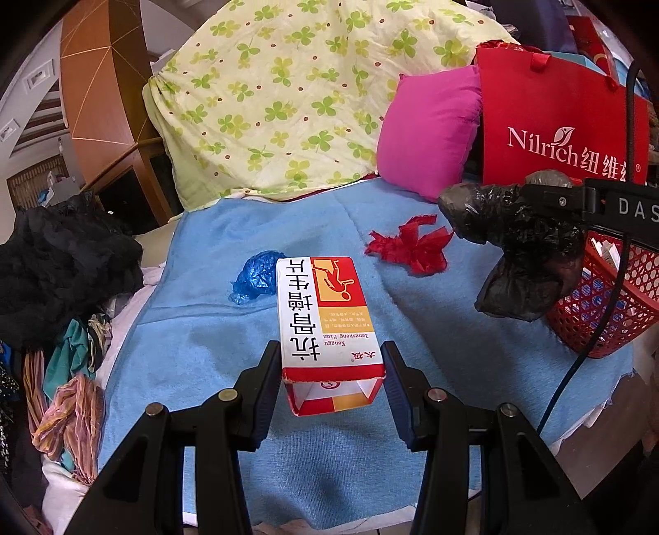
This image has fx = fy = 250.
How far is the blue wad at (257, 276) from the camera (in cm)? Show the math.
Physical span ≈ 8.0 cm
Edge pixels: (249, 302), (265, 251)
Span in the image = √((265 - 249)² + (302 - 251)²) = 53 px
Distance from the camera = focal length · physical span / span in the image = 250 · 8.0 / 53 = 37.7 cm
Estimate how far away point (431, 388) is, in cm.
7.8
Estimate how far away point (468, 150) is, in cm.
42.6
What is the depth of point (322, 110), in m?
0.858
